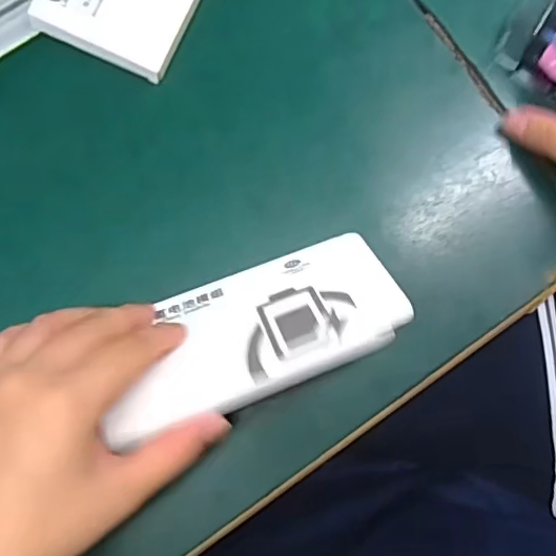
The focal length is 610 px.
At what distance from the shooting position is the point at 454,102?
1.243 feet

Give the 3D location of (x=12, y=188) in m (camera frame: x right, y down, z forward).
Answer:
(-0.152, -0.050, 0.360)

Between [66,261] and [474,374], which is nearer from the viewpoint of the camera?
[66,261]

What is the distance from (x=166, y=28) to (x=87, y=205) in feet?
0.370

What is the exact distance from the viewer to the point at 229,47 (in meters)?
0.374

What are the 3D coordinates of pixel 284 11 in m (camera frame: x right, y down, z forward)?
(0.004, -0.160, 0.382)

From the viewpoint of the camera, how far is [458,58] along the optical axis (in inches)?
15.13

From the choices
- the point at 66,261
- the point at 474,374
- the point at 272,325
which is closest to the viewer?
the point at 272,325

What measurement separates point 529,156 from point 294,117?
5.64 inches

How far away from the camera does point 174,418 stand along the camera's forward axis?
28.0cm

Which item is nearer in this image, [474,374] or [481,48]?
[481,48]

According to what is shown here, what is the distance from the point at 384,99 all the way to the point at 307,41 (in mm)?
58

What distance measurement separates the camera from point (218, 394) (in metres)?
0.288

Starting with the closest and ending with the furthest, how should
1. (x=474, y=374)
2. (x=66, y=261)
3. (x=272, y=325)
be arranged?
(x=272, y=325) → (x=66, y=261) → (x=474, y=374)

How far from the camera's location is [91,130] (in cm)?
36.4

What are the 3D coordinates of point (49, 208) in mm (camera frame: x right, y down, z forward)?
(-130, -39, 357)

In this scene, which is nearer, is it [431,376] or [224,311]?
[224,311]

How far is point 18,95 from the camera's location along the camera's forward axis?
0.370 meters

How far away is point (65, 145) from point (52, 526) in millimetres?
213

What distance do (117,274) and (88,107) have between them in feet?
0.324

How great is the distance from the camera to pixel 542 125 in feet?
1.172

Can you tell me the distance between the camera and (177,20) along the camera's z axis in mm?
370

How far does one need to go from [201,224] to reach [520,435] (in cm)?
30.9
